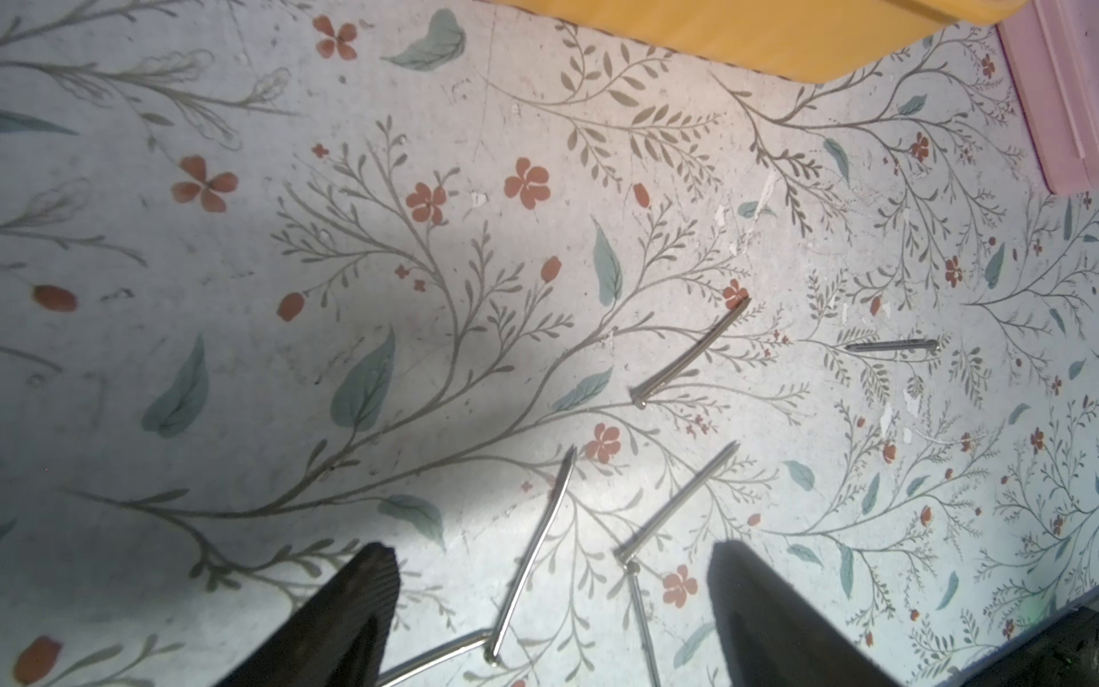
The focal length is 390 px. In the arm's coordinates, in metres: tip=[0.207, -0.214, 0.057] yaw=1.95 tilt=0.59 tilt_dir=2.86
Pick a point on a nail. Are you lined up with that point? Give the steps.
Nail: pixel (665, 375)
Where the gripper would land: (501, 495)
Error right in the image ≈ 0.068 m
Error up in the image ≈ 0.038 m
Image right, in the arm's axes = (cos(yaw), sin(yaw)) = (cos(1.95), sin(1.95)) = (-0.370, 0.929)
Image up, in the arm's axes = (-sin(yaw), cos(yaw)) = (-0.929, -0.370)
Move = error right × image right + error up × image up = 0.068 × (-0.370, 0.929) + 0.038 × (-0.929, -0.370) = (-0.060, 0.049) m
Target = tip + move = (0.207, -0.214) + (-0.060, 0.049) = (0.147, -0.165) m
Length of the move = √((-0.060)² + 0.049²) = 0.077 m
Lined up (within 0.02 m)? 0.077 ≥ 0.02, so no
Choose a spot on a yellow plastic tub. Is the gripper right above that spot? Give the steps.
Yellow plastic tub: pixel (810, 41)
Where the gripper would land: (501, 495)
Error right in the image ≈ 0.112 m
Error up in the image ≈ 0.156 m
Image right, in the arm's axes = (cos(yaw), sin(yaw)) = (cos(1.95), sin(1.95)) = (-0.370, 0.929)
Image up, in the arm's axes = (-sin(yaw), cos(yaw)) = (-0.929, -0.370)
Move = error right × image right + error up × image up = 0.112 × (-0.370, 0.929) + 0.156 × (-0.929, -0.370) = (-0.186, 0.046) m
Target = tip + move = (0.207, -0.214) + (-0.186, 0.046) = (0.021, -0.168) m
Length of the move = √((-0.186)² + 0.046²) = 0.192 m
Lined up (within 0.02 m)? 0.192 ≥ 0.02, so no
